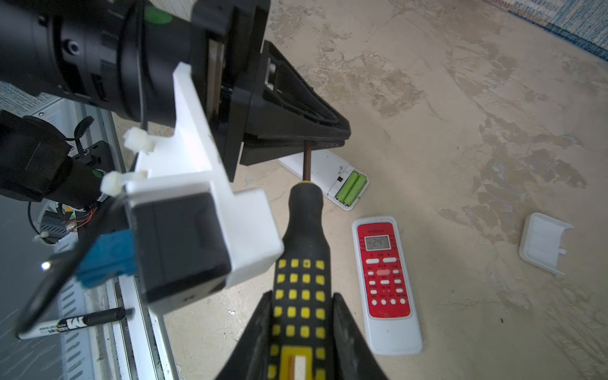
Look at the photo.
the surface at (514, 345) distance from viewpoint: 0.21 m
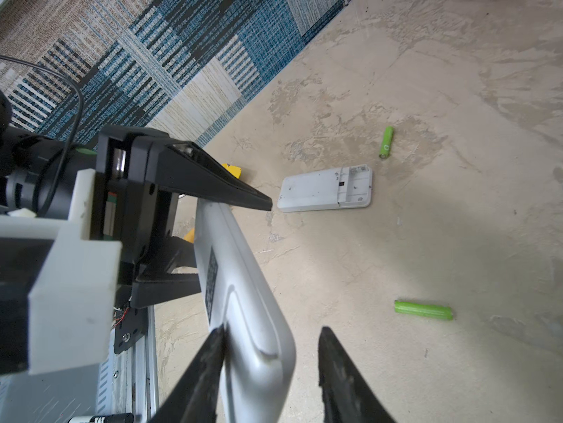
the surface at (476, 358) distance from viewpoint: 0.19 m
